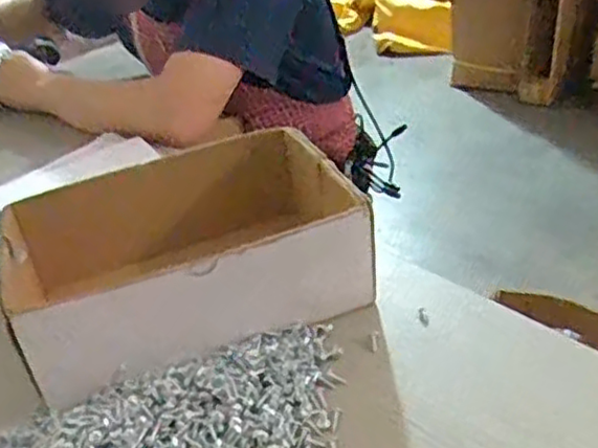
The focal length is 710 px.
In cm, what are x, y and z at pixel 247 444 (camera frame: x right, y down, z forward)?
(-3.1, 13.5, 43.5)

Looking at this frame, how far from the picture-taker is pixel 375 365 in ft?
1.61

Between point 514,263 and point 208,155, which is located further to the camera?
point 514,263

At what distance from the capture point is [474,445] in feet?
1.39

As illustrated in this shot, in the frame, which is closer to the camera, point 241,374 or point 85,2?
point 241,374

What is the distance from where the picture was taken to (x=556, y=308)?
3.454 ft

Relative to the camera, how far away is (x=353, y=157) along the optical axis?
1.18 m

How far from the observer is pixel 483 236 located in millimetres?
2149

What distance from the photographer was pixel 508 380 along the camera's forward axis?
460mm

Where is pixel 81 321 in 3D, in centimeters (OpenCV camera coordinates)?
(-14.2, 6.4, 46.9)

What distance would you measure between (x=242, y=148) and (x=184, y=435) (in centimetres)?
26.6

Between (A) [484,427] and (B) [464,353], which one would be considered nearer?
(A) [484,427]

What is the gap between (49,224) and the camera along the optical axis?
59.3 centimetres

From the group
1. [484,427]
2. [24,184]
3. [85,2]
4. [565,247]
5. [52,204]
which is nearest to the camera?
[484,427]

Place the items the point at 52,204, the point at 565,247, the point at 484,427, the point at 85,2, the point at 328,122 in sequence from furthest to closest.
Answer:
the point at 565,247
the point at 85,2
the point at 328,122
the point at 52,204
the point at 484,427

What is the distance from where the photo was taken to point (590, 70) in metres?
2.58

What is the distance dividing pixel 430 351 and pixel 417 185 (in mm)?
1703

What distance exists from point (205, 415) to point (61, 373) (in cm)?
10.4

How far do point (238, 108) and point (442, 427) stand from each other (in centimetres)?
69.8

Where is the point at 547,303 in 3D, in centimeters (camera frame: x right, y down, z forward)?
(37.6, 12.0, 106.5)

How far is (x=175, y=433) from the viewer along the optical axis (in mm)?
432

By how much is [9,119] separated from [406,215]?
4.455 feet

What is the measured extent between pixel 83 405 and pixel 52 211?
0.19m
